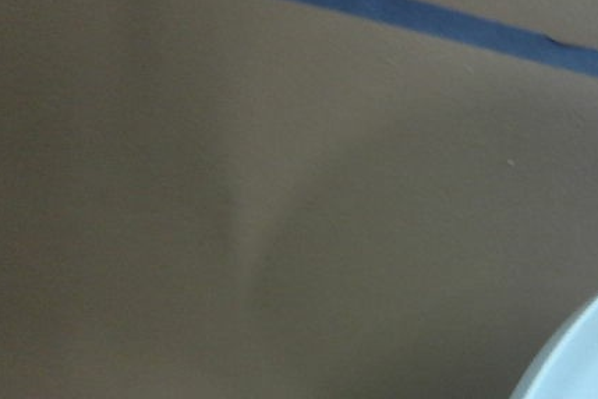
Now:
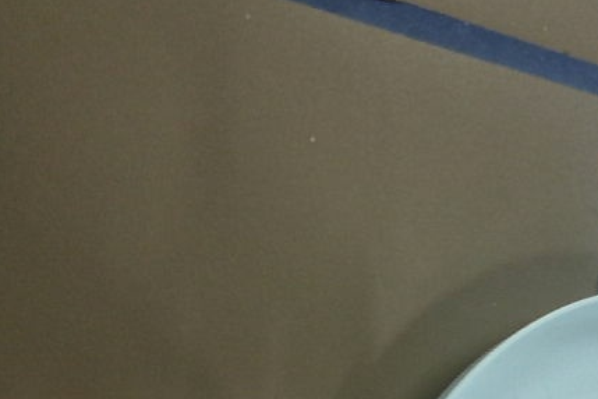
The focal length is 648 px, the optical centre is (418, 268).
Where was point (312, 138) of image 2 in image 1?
[513, 161]
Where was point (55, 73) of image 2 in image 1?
[342, 124]
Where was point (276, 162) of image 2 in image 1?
[487, 181]
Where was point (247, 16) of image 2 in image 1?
[471, 69]
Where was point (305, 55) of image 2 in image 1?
[511, 96]
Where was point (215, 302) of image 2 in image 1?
[443, 287]
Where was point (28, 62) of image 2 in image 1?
[325, 116]
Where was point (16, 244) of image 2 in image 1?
[317, 250]
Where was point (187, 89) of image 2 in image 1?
[428, 130]
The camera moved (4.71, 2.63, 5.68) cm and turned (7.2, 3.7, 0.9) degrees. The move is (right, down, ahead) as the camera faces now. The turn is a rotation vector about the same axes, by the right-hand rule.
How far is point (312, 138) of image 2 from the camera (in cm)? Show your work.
Match in image 1: (513, 161)
Lens distortion: small
Without the rotation = (513, 161) rotated by (-7.2, -3.7, -0.9) degrees = (469, 243)
Parallax in x = 469 − 312 = 157 px
Pixels from centre = 469 − 418 = 51 px
Depth = (focal length × move right − pixels from centre × move ahead) / parallax = (648 × 4.71 − 51 × 5.68) / 157 = (3052.08 − 289.68) / 157 = 2762.4 / 157 = 17.6 cm
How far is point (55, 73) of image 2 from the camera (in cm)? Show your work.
Match in image 1: (342, 124)
Lens distortion: small
Without the rotation = (342, 124) rotated by (-7.2, -3.7, -0.9) degrees = (299, 208)
Parallax in x = 299 − 55 = 244 px
Pixels from centre = 299 − 418 = -119 px
Depth = (focal length × move right − pixels from centre × move ahead) / parallax = (648 × 4.71 − (-119) × 5.68) / 244 = (3052.08 − (-675.92)) / 244 = 3728 / 244 = 15.3 cm
